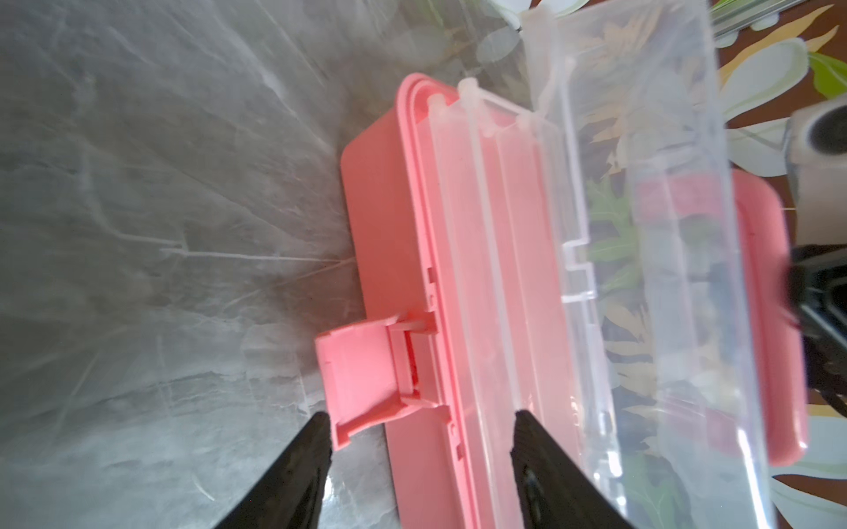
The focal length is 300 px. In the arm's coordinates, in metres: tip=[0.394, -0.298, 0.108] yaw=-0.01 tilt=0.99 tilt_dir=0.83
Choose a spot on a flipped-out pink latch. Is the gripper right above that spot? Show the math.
Flipped-out pink latch: at (362, 366)
Spot straight below the gripper: (293, 391)
Error right in the picture ~ 0.017 m
Error up in the picture ~ 0.013 m
Picture right, in the arm's axes = (cos(yaw), sin(yaw)) = (cos(-0.01), sin(-0.01)) = (1.000, -0.010)
Picture up, in the arm's axes = (-sin(yaw), cos(yaw)) = (0.010, 1.000)
Move = error right * picture right + error up * picture up = 0.017 * (1.000, -0.010) + 0.013 * (0.010, 1.000) = (0.017, 0.013) m
Goal = tip + move = (0.394, -0.298) + (0.017, 0.013) = (0.411, -0.285) m
Length of the move = sqrt(0.017**2 + 0.013**2) = 0.021 m
Lined up (within 0.02 m)? 0.021 >= 0.02, so no
